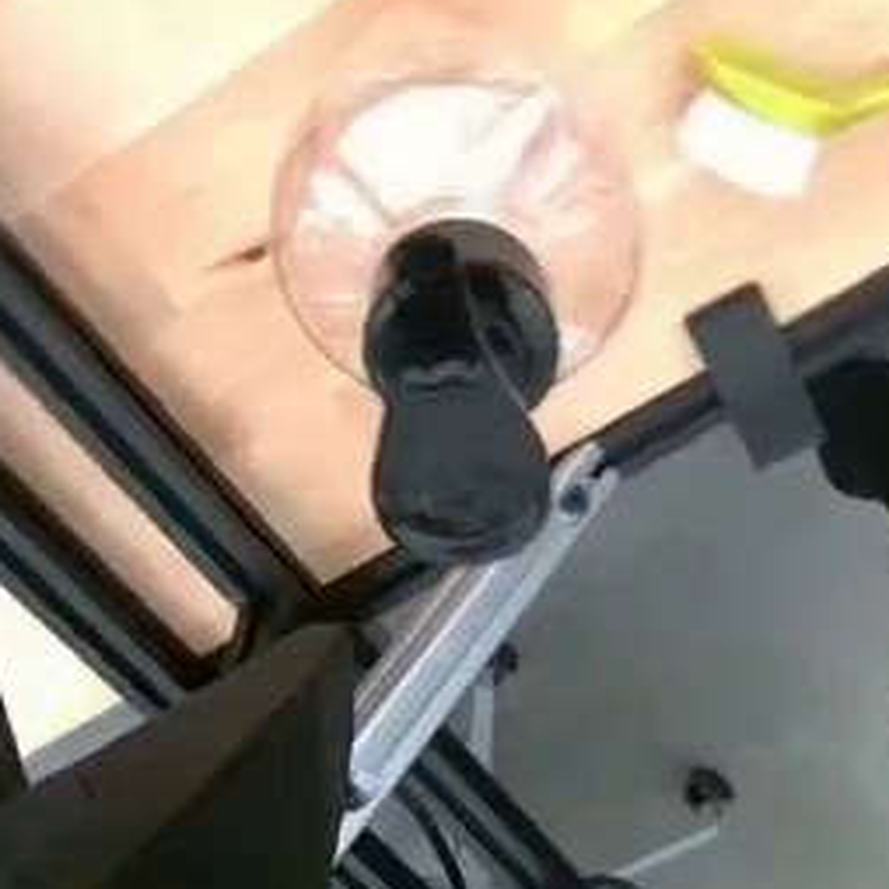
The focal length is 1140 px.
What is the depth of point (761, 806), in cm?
159.4
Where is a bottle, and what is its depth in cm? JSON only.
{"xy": [460, 211], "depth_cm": 19.7}
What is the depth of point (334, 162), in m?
0.207
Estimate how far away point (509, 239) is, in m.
0.181
